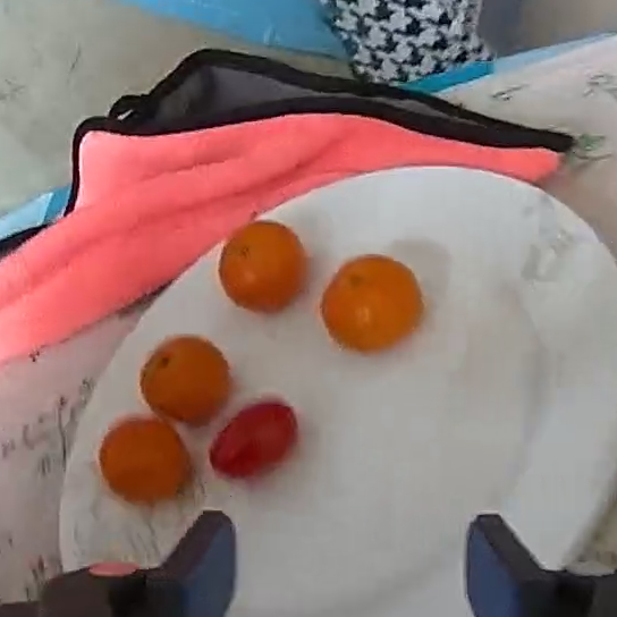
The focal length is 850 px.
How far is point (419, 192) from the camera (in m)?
0.313
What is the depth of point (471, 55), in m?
0.557
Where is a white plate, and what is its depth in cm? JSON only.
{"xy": [505, 408], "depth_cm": 24.8}
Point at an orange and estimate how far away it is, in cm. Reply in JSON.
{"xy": [372, 305], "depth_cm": 27.1}
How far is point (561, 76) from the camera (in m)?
0.340
